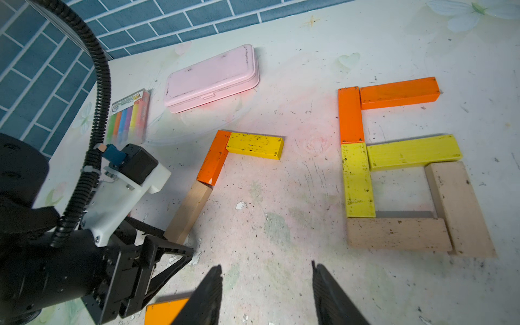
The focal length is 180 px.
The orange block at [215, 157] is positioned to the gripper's left.
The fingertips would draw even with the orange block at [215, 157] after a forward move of 0.210 m.
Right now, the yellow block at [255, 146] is 0.205 m from the gripper tips.
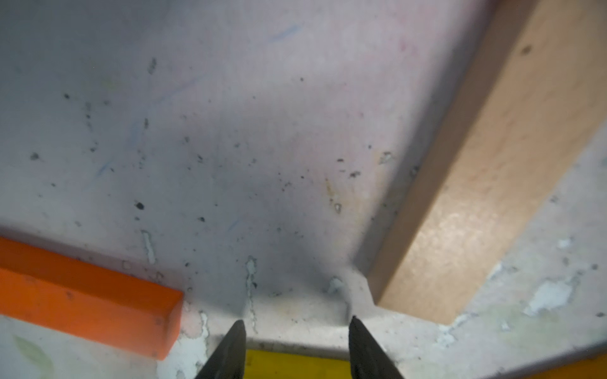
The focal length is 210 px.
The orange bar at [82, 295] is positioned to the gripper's left.
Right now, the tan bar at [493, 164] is 0.088 m from the gripper tips.
